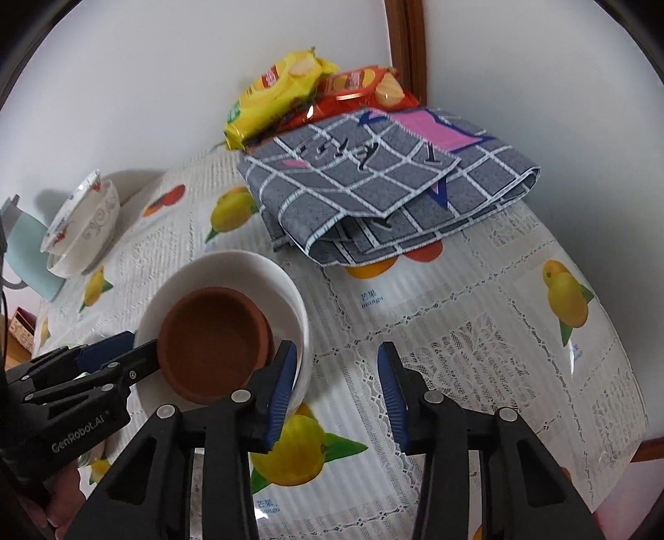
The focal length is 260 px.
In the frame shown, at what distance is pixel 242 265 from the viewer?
0.152m

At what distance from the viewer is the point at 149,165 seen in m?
0.351

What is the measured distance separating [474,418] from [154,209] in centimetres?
43.3

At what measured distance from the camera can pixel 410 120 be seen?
235mm

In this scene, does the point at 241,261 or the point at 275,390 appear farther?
the point at 241,261

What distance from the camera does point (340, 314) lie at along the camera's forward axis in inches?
7.23

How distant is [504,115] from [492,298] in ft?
1.050

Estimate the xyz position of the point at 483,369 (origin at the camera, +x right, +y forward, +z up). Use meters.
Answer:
(0.097, 0.144, -0.057)

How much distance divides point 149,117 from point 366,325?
0.489 metres

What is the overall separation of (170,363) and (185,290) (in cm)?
5.2

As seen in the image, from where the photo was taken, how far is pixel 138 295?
224mm

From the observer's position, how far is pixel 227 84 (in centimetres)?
31.4

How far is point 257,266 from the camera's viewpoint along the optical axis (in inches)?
5.81

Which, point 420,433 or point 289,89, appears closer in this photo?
point 420,433

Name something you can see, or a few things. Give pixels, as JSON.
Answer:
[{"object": "patterned bowls", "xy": [86, 226]}, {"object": "pale blue jug", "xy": [25, 258]}]

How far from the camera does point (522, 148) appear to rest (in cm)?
27.0

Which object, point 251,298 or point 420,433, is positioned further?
point 251,298

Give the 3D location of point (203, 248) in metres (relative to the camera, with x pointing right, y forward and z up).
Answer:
(-0.140, 0.240, 0.037)
